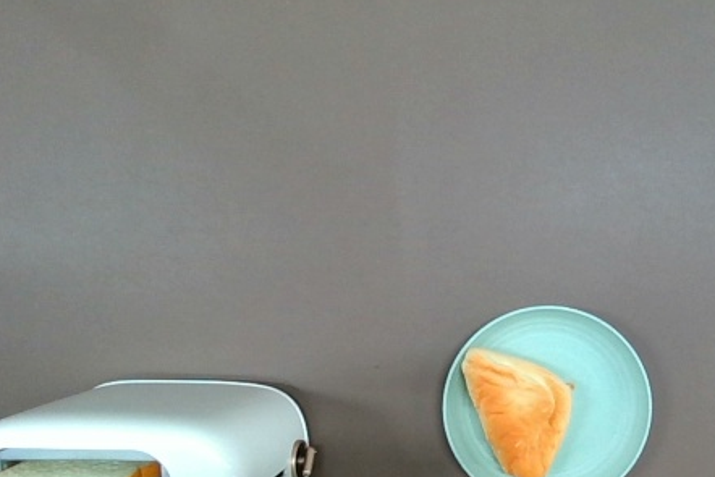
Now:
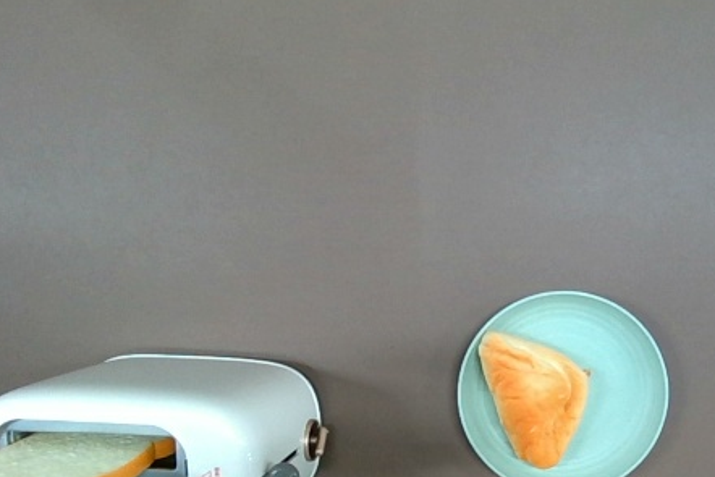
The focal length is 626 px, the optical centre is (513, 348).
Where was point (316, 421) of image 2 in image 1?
[303, 441]
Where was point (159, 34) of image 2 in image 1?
[141, 66]
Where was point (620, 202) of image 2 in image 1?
[598, 217]
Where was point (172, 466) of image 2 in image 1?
out of view
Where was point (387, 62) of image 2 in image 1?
[365, 87]
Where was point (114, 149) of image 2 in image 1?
[99, 179]
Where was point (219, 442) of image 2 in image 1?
[203, 465]
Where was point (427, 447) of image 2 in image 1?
[415, 464]
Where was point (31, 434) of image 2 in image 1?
[18, 462]
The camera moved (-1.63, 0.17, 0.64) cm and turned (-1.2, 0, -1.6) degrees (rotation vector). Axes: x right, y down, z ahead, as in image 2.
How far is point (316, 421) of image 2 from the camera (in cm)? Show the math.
In image 1: (303, 441)
Lens distortion: small
Without the rotation = (303, 441) rotated by (1.2, 0, 1.6) degrees = (301, 422)
Parallax in x = 301 - 316 = -15 px
Pixels from centre = 301 - 513 = -212 px
Depth = (focal length · move right - pixels from centre · move ahead) / parallax = (626 · (-1.63) - (-212) · 0.64) / (-15) = (-1020.38 - (-135.68)) / (-15) = -884.7 / (-15) = 59.0 cm
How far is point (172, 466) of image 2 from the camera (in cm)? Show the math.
In image 1: out of view, so can't triangulate
Depth ≈ 47.9 cm
